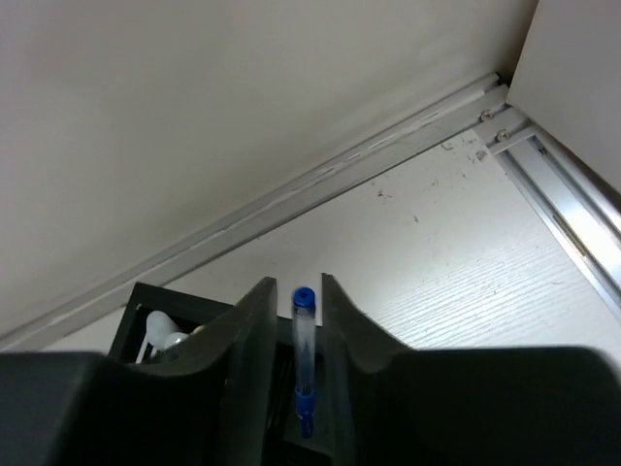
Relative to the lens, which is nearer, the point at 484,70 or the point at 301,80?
the point at 301,80

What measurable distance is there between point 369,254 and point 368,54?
0.578 feet

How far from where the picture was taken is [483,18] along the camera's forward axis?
0.327 metres

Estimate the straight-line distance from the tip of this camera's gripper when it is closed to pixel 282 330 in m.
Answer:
0.089

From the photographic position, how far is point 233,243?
430 mm

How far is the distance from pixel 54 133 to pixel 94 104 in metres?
0.038

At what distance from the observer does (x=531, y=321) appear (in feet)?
1.001

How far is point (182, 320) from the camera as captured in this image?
0.840ft

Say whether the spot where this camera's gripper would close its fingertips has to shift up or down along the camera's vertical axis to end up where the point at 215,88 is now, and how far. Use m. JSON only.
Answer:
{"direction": "up", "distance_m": 0.131}

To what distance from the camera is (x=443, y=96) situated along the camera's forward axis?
41.7 centimetres

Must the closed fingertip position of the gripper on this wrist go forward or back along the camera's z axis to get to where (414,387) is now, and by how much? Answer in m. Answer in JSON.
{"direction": "back", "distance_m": 0.115}

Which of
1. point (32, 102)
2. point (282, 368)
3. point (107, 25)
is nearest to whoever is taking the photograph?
point (107, 25)

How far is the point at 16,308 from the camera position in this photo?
454 millimetres

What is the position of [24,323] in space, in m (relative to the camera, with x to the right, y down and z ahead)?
(-0.375, 0.115, 0.494)

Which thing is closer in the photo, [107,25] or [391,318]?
[107,25]

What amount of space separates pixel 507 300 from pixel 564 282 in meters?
0.045

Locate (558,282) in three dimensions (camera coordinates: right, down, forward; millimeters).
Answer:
(200, 38, 309)

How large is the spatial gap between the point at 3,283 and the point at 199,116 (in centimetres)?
29.3

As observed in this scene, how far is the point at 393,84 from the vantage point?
1.203 feet

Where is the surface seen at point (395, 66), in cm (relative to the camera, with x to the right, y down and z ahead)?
(7.5, -15.3, 34.4)

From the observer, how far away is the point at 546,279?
312 millimetres

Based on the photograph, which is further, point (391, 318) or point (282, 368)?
point (391, 318)

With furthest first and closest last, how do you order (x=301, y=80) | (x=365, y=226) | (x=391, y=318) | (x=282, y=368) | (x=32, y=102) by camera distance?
1. (x=365, y=226)
2. (x=391, y=318)
3. (x=301, y=80)
4. (x=282, y=368)
5. (x=32, y=102)

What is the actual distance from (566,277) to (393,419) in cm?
33.0

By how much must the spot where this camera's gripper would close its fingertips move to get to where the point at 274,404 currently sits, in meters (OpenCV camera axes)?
(-0.024, 0.109, 0.142)

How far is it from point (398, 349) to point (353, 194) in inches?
12.78

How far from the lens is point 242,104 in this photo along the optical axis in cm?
31.4
